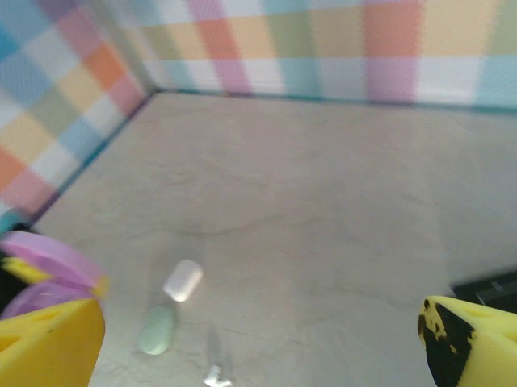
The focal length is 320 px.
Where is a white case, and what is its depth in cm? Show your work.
Pixel: (182, 280)
Edge pixels: (171, 298), (195, 262)
Apparent span = √((195 - 171)² + (298 - 262)²) = 43 px
Actual span ≈ 6.0 cm
Depth = focal length × actual span / apparent span = 320 × 6.0 / 43 = 44.7 cm
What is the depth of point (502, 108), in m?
0.50
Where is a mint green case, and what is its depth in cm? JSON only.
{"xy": [157, 329], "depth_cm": 41.7}
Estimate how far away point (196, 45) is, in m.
0.71
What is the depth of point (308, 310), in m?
0.40
